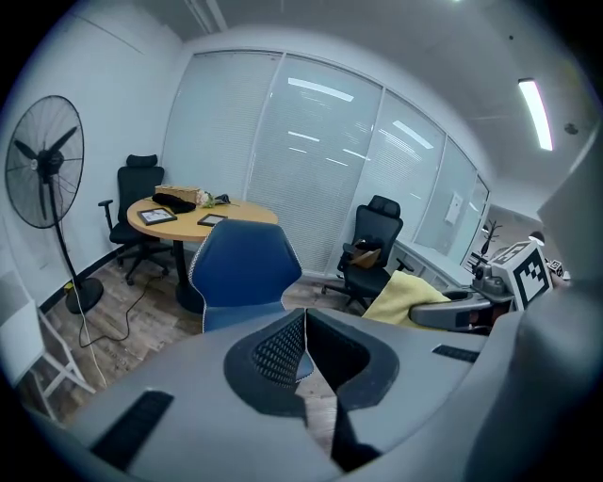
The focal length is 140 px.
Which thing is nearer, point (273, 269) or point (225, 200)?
point (273, 269)

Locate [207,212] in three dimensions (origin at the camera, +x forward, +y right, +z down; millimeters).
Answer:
(731, -548, -163)

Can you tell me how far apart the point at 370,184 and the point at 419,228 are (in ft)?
3.303

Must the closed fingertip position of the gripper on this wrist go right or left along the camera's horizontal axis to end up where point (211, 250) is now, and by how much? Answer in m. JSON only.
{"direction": "left", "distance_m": 0.339}

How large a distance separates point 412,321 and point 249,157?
147.9 centimetres

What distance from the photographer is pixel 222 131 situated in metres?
1.032

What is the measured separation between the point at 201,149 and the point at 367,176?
1683 millimetres

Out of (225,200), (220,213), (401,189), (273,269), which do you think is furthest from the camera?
(401,189)

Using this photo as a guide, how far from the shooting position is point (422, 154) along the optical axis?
1.244 m

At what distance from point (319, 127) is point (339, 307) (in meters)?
1.752

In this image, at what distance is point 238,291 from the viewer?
0.563 meters

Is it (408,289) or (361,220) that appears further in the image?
(361,220)

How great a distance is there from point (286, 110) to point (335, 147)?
57.0cm

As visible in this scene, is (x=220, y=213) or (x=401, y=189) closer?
(x=220, y=213)

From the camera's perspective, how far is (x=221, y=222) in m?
0.494

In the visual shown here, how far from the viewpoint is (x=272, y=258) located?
591mm

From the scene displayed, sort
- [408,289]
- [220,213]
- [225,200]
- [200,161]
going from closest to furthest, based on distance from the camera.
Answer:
[408,289] → [220,213] → [225,200] → [200,161]

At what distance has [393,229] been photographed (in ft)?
4.369

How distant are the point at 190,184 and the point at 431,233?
3097 mm

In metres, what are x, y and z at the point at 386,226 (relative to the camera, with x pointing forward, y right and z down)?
(1.343, 0.876, -0.143)

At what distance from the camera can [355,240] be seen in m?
1.369

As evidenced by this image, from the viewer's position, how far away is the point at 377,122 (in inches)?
43.30

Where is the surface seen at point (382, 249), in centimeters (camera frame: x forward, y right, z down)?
(133.8, 82.7, 9.0)

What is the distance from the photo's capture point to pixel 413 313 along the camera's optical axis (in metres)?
0.141

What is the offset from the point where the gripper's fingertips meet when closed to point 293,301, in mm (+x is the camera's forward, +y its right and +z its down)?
(1166, -89, 529)

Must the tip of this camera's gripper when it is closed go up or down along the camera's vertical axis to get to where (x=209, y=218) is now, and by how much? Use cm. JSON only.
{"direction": "up", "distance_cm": 15.9}

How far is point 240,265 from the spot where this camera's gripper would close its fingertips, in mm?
493
